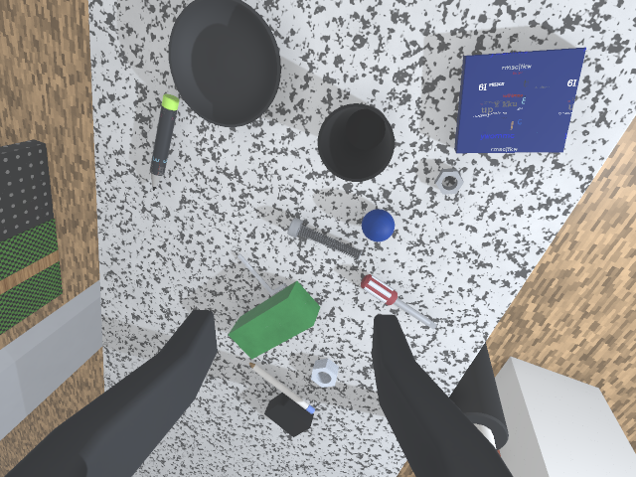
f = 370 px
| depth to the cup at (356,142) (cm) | 42 |
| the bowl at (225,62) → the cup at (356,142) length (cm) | 17 |
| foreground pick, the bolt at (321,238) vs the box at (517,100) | box |
